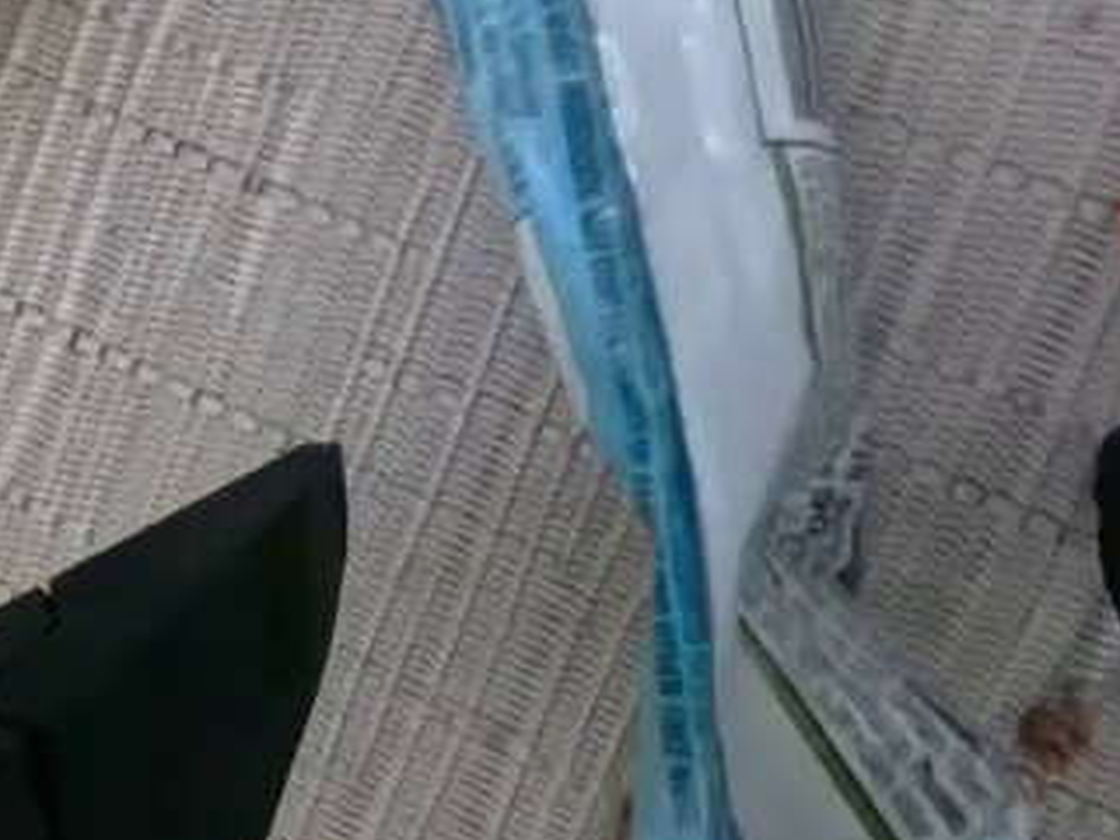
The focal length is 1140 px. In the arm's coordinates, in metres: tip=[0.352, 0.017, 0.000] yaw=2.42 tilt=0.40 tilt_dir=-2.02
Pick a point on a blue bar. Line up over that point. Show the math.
Blue bar: pixel (607, 162)
Going straight down, the gripper lands at: (712, 470)
Offset right in the picture ≈ -0.008 m
Offset up in the picture ≈ 0.027 m
Picture right, in the arm's axes = (cos(yaw), sin(yaw)) = (cos(2.42), sin(2.42)) = (-0.751, 0.661)
Picture up, in the arm's axes = (-sin(yaw), cos(yaw)) = (-0.661, -0.751)
Move = offset right · picture right + offset up · picture up = -0.008 · (-0.751, 0.661) + 0.027 · (-0.661, -0.751) = (-0.012, -0.026) m
New position = tip + move = (0.352, 0.017) + (-0.012, -0.026) = (0.340, -0.009) m
Distance to move = √((-0.012)² + (-0.026)²) = 0.029 m
Lined up already (within 0.02 m)? 0.029 ≥ 0.02, so no
